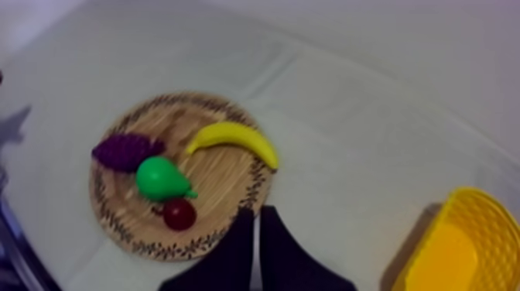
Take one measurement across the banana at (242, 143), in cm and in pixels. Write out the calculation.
Physical span ≈ 12.6 cm
Edges: (196, 135), (274, 149)
Span in the image = sqrt((274 - 196)^2 + (149 - 135)^2) = 79 px
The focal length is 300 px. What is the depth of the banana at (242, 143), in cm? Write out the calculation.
Depth = focal length * physical span / span in the image = 300 * 12.6 / 79 = 47.8 cm
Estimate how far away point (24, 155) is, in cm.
45.4
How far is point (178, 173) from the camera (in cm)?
41.6
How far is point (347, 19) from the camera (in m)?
0.57
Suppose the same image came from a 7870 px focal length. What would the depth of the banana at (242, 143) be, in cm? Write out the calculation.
Depth = focal length * physical span / span in the image = 7870 * 12.6 / 79 = 1255.2 cm
